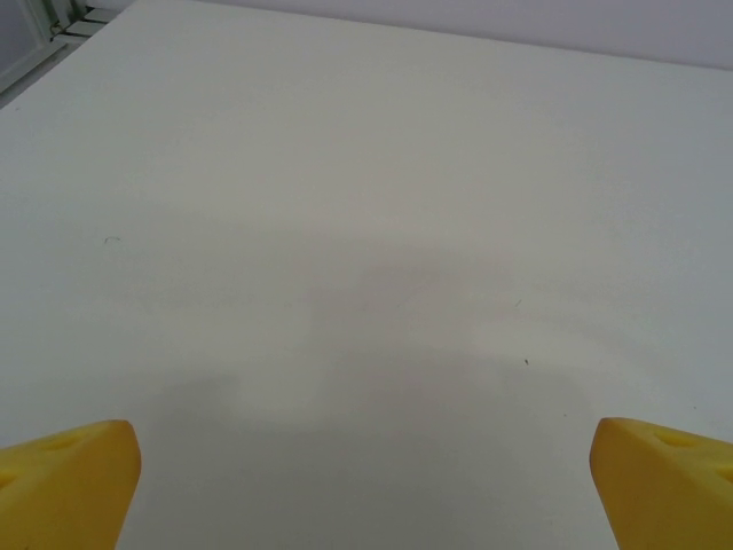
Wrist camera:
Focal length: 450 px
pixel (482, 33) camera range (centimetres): 39
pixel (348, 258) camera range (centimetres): 21
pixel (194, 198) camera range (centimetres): 23
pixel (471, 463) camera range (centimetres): 15
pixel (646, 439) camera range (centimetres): 8
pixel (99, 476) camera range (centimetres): 8
